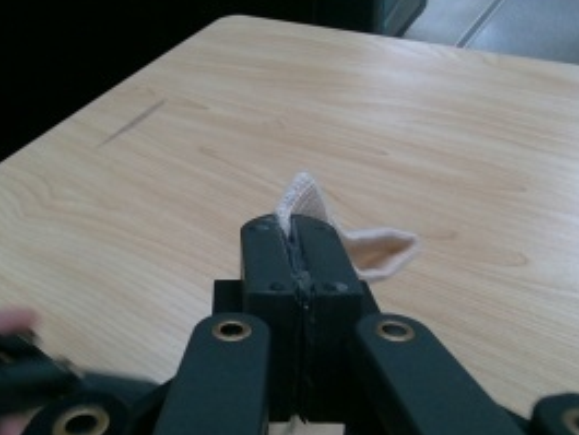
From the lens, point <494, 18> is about 76 in away.
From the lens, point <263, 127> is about 16 in away.
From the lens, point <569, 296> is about 11 in away.
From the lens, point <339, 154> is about 15 in away.
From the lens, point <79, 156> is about 16 in away.
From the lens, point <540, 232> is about 12 in away.
